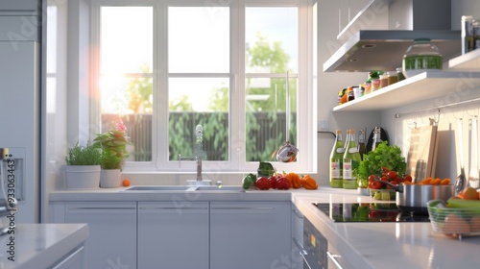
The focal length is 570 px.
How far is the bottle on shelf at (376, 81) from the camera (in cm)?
295.3
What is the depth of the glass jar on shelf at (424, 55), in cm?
222.3
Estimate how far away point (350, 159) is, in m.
3.773
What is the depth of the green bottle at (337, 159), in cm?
390.2
